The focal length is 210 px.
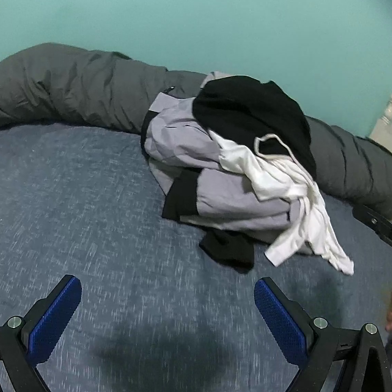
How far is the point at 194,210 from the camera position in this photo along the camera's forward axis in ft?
1.152

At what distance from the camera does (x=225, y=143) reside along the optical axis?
35.6 centimetres

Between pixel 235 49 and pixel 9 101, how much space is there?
2.639 ft

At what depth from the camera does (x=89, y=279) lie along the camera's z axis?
0.253 meters

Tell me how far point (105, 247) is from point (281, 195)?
0.300 metres

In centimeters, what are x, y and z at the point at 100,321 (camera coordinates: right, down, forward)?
(-12.0, 16.3, 21.7)

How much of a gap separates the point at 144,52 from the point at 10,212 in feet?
2.424

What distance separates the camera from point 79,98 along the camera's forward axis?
0.452 m

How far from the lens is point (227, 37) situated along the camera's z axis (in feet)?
2.141

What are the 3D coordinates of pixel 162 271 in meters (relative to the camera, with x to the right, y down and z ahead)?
(-0.049, 0.115, 0.306)

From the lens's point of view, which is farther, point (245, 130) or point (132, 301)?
point (245, 130)

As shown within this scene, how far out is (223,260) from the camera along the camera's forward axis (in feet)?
1.169

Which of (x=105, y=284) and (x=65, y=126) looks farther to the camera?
(x=65, y=126)

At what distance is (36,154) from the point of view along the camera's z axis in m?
0.390

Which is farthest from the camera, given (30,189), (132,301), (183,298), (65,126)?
(65,126)

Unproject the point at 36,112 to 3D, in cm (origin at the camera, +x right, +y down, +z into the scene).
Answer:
(-42.9, -24.8, 43.1)

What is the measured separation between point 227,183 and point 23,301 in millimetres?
364

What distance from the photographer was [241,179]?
350 mm

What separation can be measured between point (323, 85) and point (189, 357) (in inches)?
42.46

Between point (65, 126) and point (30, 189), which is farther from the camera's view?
point (65, 126)

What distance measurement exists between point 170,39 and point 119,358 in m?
0.936

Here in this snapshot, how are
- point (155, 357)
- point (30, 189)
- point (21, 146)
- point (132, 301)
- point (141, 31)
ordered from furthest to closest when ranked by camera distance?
1. point (141, 31)
2. point (21, 146)
3. point (30, 189)
4. point (132, 301)
5. point (155, 357)

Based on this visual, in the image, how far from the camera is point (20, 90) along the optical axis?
1.212 feet
